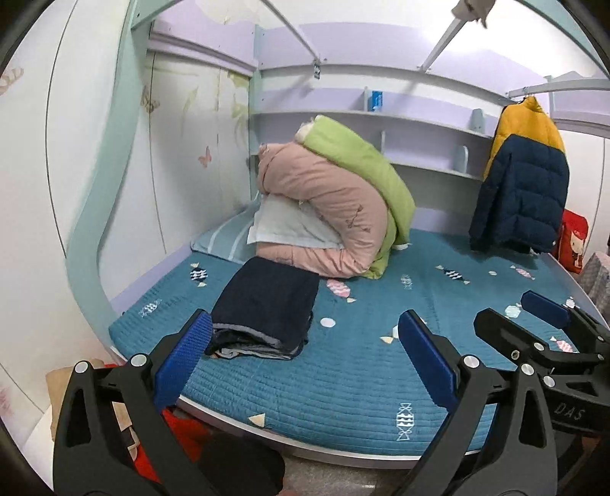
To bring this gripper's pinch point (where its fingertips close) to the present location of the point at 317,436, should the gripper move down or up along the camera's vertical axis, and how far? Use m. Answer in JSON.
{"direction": "down", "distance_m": 0.342}

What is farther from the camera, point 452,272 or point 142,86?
point 452,272

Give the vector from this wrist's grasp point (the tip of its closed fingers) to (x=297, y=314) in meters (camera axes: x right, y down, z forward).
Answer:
(-0.019, 0.135, 0.433)

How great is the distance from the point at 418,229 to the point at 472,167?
0.497m

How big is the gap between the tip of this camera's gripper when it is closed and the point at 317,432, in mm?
406

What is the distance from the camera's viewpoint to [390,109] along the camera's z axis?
102.2 cm

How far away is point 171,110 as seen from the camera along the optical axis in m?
0.656

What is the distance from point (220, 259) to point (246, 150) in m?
0.689

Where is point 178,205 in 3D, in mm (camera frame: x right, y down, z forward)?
(-501, -161, 822)

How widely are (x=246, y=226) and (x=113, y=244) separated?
0.571m

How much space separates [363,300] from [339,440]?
0.466m

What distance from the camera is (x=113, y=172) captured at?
1.560 ft

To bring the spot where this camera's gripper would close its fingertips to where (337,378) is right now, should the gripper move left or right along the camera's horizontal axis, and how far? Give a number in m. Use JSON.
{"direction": "right", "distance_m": 0.076}

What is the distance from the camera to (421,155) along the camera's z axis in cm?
106.3

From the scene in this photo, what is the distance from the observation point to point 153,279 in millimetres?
724

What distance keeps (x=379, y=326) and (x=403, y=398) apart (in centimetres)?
24.3

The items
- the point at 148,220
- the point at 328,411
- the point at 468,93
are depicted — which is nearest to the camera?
the point at 328,411

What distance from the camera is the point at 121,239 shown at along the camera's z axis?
576 millimetres

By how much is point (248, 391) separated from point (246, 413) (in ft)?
0.181

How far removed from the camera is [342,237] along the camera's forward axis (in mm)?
806

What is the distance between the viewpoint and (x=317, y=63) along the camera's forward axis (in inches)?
37.52

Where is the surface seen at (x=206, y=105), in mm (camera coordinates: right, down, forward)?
(-433, -618, 831)

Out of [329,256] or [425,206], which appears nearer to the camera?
[329,256]

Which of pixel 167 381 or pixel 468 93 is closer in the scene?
pixel 167 381

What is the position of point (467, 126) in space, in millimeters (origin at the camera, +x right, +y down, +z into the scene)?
(882, -648, 920)

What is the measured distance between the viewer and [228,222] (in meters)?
1.038

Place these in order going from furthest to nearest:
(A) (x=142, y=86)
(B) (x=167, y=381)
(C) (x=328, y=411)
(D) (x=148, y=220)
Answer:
(D) (x=148, y=220)
(A) (x=142, y=86)
(C) (x=328, y=411)
(B) (x=167, y=381)
